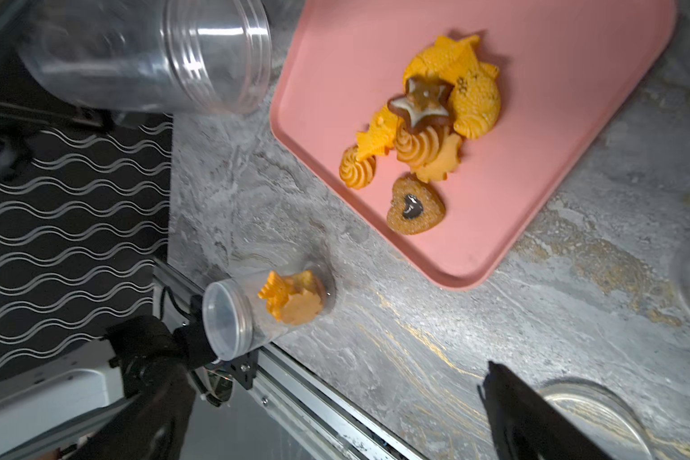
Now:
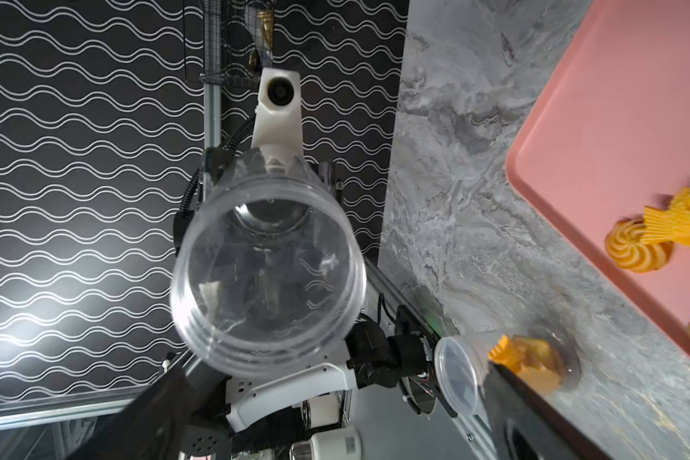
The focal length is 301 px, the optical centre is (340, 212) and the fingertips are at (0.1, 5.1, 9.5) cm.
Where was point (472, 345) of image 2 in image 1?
[239, 286]
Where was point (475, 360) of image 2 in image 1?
[241, 300]
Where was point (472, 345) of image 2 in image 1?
[240, 286]
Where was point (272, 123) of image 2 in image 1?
out of view
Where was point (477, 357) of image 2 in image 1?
[244, 297]
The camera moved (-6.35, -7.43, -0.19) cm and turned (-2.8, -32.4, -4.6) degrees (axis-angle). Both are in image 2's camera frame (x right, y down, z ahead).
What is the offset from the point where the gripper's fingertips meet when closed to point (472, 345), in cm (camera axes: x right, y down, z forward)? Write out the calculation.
Same point in image 1: (239, 286)
Lens distortion: small
Corrected for the turn = (239, 286) rotated by (2.8, 32.4, 4.6) degrees = (409, 267)
Disparity in y = 267 - 345 = -78 px
Pixels from centre = 267 - 212 = 55 px
Depth = (focal length × move down - pixels from centre × move ahead) / disparity = (301 × (-7.43) - 55 × (-0.19)) / (-78) = (-2236.43 - (-10.45)) / (-78) = -2225.98 / (-78) = 28.5 cm
Right of the camera ≈ 12.6 cm
Down from the camera ≈ 11.8 cm
From the fingertips = (right, down, depth) - fingertips = (12.6, 11.8, 28.5) - (0.1, 5.1, 9.5) = (12.5, 6.7, 19.0) cm
Would closing now pinch that exact spot? no
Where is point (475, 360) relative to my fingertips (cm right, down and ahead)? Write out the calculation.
Same point in image 1: (241, 300)
Lens distortion: small
Corrected for the turn = (241, 300) rotated by (2.8, 32.4, 4.6) degrees = (410, 281)
Disparity in y = 281 - 360 = -79 px
Pixels from centre = 281 - 212 = 69 px
Depth = (focal length × move down - pixels from centre × move ahead) / disparity = (301 × (-7.43) - 69 × (-0.19)) / (-79) = (-2236.43 - (-13.11)) / (-79) = -2223.32 / (-79) = 28.1 cm
Right of the camera ≈ 12.7 cm
Down from the camera ≈ 12.9 cm
From the fingertips = (right, down, depth) - fingertips = (12.7, 12.9, 28.1) - (0.1, 5.1, 9.5) = (12.6, 7.8, 18.6) cm
Would closing now pinch that exact spot? no
